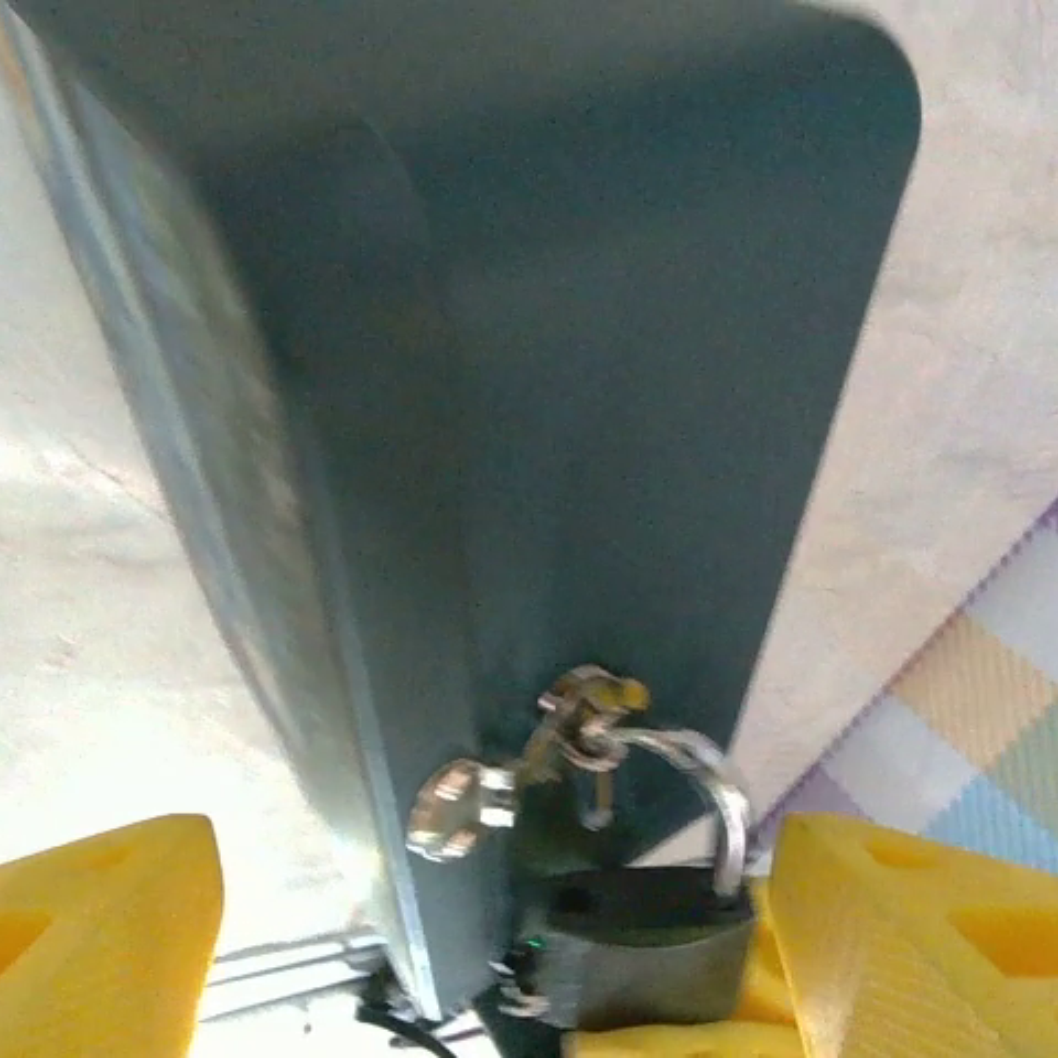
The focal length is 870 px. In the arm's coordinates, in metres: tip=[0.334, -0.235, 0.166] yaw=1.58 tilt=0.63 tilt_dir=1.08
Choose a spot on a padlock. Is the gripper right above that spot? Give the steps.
Padlock: pixel (631, 946)
Spot straight below the gripper: (127, 323)
Error right in the picture ≈ 0.020 m
Error up in the picture ≈ -0.040 m
Picture right, in the arm's axes = (cos(yaw), sin(yaw)) = (cos(1.58), sin(1.58)) = (-0.009, 1.000)
Picture up, in the arm's axes = (-sin(yaw), cos(yaw)) = (-1.000, -0.009)
Move = error right × picture right + error up × picture up = 0.020 × (-0.009, 1.000) + (-0.040) × (-1.000, -0.009) = (0.040, 0.020) m
Target = tip + move = (0.334, -0.235) + (0.040, 0.020) = (0.374, -0.215) m
Length of the move = √(0.040² + 0.020²) = 0.045 m
Lined up (within 0.02 m)? 0.045 ≥ 0.02, so no
